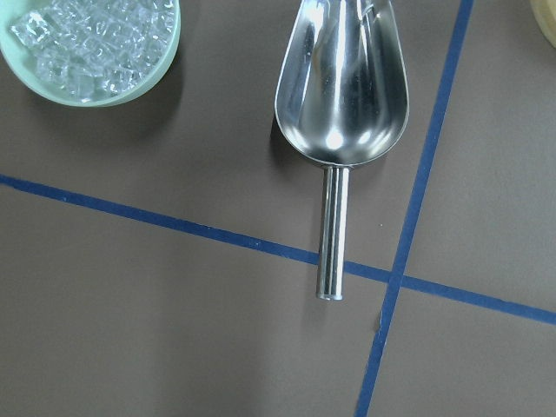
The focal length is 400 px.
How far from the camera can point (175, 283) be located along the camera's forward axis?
13.45 inches

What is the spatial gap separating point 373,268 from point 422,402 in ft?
0.395

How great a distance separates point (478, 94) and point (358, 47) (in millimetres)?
109

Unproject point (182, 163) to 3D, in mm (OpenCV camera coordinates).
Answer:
(-81, -37, 340)

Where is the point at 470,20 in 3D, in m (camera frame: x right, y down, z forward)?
(0.157, -0.154, 0.329)

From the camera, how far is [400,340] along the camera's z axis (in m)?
0.336

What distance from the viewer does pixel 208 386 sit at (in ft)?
1.121

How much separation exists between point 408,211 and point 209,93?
19.3 cm

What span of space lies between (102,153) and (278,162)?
0.491 ft

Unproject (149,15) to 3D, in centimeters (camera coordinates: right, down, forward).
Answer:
(-9.6, -14.3, 30.0)

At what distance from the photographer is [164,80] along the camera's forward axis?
33.9cm

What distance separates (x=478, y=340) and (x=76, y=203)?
35.8cm

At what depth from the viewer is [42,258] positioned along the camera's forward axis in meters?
0.345

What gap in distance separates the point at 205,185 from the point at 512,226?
0.258 m

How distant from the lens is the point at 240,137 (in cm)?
33.8

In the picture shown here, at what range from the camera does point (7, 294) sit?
0.347m

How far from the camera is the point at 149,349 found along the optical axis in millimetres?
343

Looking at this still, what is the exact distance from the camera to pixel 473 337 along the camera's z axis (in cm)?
33.3
